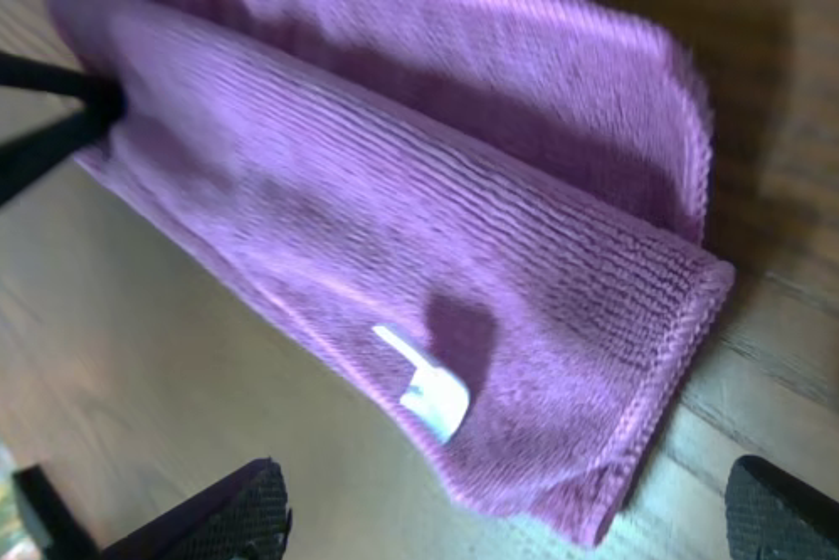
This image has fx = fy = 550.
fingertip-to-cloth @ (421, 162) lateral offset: left: 2 cm
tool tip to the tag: 6 cm
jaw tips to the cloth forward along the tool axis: 6 cm
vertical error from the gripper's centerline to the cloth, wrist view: up: 5 cm
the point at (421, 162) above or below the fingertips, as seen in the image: above
